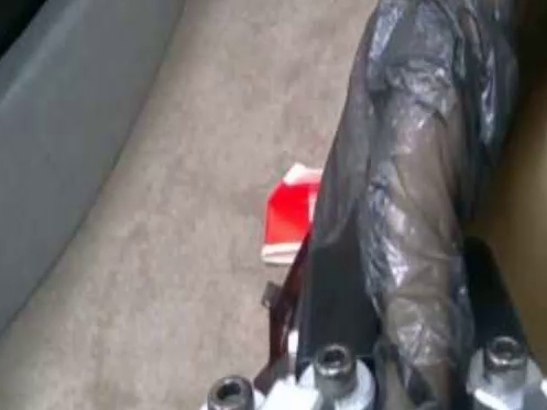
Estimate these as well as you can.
What is the depth value of the surface at <80, 400>? Answer: Roughly 643 millimeters from the viewpoint.
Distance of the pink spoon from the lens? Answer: I'd need a view that shows the pink spoon, and this one doesn't.
Find the red-and-white packet. Give the pixel, then the depth in mm. Answer: <291, 212>, 665 millimeters
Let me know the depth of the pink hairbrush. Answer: I can't find the pink hairbrush in this picture.
